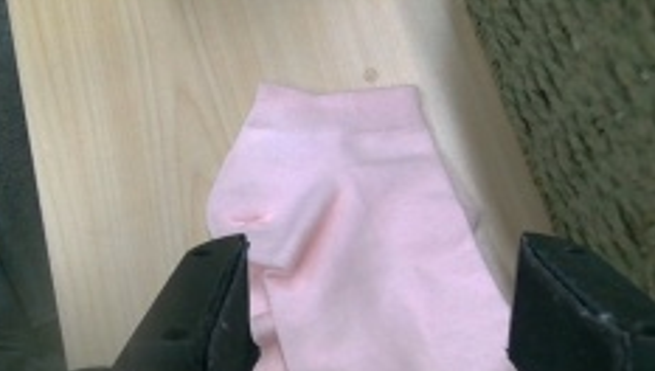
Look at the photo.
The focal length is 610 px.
the surface at (96,223) ↔ the surface at (335,313) distance ... 0.107 meters
lens-to-surface at (212,178) distance ... 0.252 meters
the surface at (96,223) farther than the surface at (619,254) by ... 0.079 meters
depth at the surface at (198,231) ... 0.246 meters
shallower of the surface at (335,313) and the surface at (144,102) ... the surface at (335,313)
